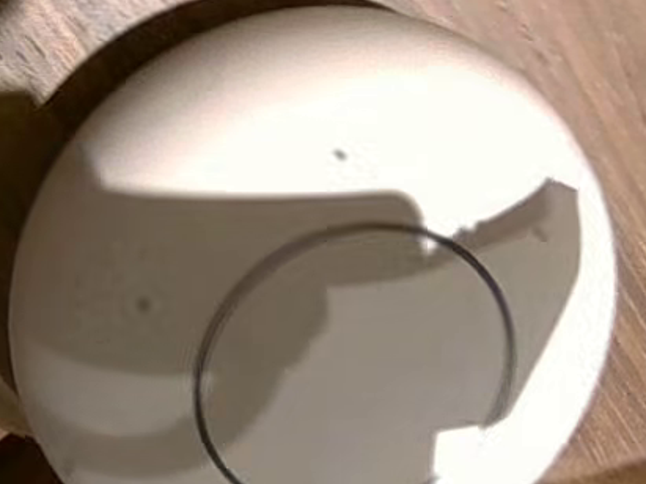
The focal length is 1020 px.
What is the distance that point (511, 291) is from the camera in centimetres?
17.9

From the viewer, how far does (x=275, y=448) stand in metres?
0.17

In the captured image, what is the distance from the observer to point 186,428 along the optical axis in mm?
167

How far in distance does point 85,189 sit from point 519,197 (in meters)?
0.07

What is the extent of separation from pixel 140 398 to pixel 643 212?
11.2cm

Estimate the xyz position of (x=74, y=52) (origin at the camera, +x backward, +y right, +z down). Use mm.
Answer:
(-181, -45, -34)

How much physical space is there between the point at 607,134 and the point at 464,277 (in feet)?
0.18

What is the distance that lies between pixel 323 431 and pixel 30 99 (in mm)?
79

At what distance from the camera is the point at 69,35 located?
0.18 m

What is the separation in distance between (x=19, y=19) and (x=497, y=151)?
0.09 m

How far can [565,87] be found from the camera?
0.674ft

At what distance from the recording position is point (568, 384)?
189 millimetres

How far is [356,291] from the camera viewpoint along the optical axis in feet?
0.56

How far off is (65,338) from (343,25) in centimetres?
7.1

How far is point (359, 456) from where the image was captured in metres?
0.18

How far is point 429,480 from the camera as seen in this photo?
0.18 meters

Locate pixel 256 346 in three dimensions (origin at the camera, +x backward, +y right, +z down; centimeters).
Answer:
(-16.8, -1.1, 1.8)

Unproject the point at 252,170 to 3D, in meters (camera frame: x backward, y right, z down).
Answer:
(-0.166, -0.012, -0.011)
